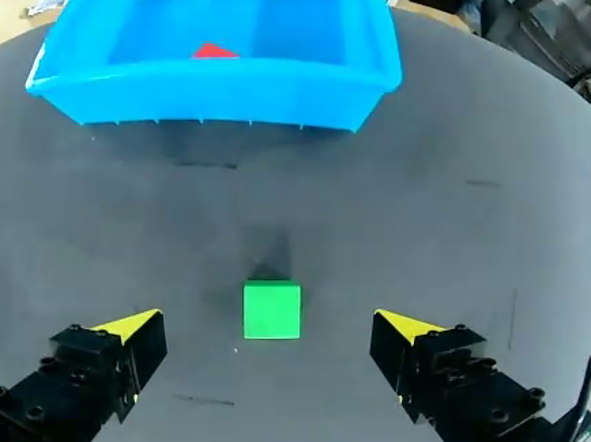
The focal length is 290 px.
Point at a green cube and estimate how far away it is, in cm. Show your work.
Location: (271, 301)
Opposite edges: (244, 309), (300, 309)
Apparent size = 300 - 244 = 56 px
Physical size ≈ 2.8 cm
Distance = focal length × physical size / apparent size = 290 × 2.8 / 56 = 14.5 cm
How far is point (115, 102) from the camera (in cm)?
15.1
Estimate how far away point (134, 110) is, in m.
0.165
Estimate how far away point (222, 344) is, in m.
0.163
